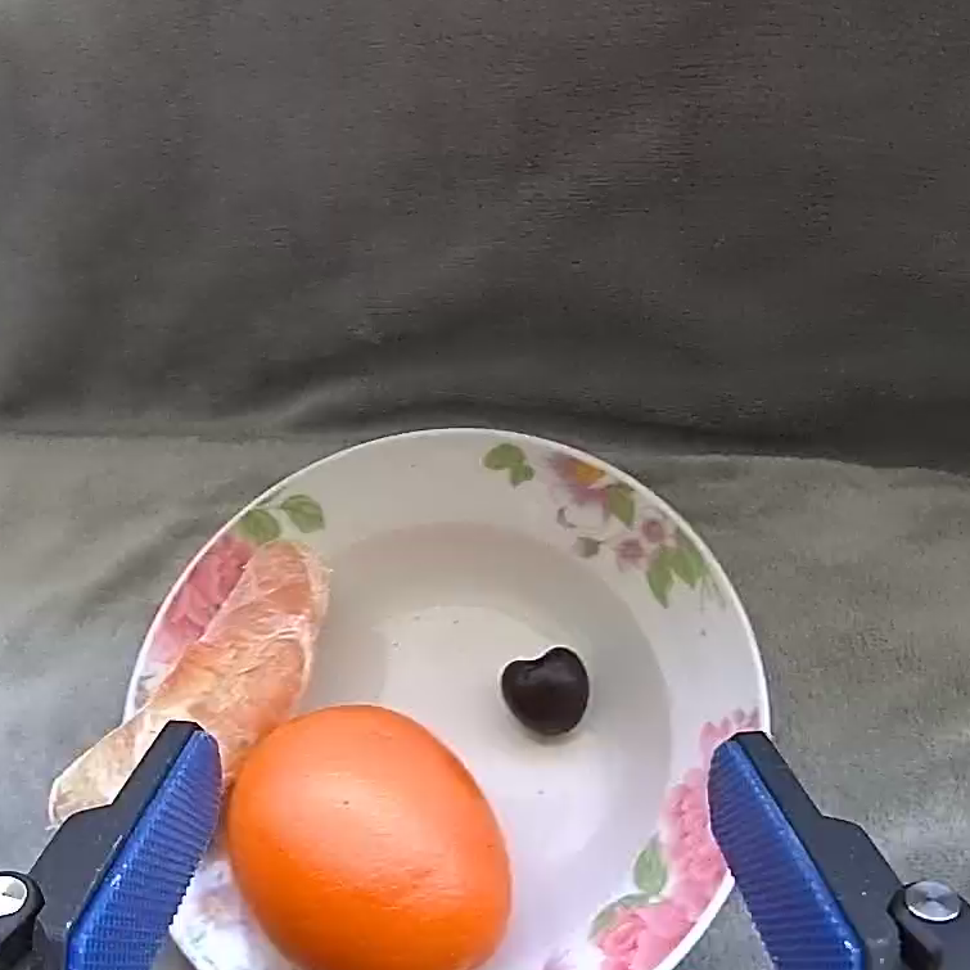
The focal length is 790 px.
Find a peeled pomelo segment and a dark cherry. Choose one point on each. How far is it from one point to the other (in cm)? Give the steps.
Peeled pomelo segment: pixel (249, 659), depth: about 20.2 cm
Dark cherry: pixel (547, 691), depth: about 20.8 cm
Offset across the image: about 7.9 cm
Depth offset = 20.8 - 20.2 = 0.6 cm
Straight-line distance = sqrt(offset across the image^2 + depth offset^2) = sqrt(7.9^2 + 0.6^2) = 7.9 cm
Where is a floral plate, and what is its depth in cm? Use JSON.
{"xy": [687, 554], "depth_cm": 20.3}
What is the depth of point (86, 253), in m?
0.260
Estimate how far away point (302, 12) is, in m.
0.167
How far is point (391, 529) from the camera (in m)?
0.242
